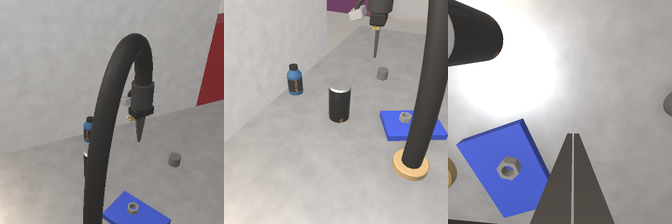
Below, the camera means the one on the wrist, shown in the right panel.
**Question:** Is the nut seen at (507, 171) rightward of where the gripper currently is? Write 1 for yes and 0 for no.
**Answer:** 0

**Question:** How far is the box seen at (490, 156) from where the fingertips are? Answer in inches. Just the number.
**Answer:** 8.9

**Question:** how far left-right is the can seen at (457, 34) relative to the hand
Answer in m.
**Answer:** 0.099 to the left

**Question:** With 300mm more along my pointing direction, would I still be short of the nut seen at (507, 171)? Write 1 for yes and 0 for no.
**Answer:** 0

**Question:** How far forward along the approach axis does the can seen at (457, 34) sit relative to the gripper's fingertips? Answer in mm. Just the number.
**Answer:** 46

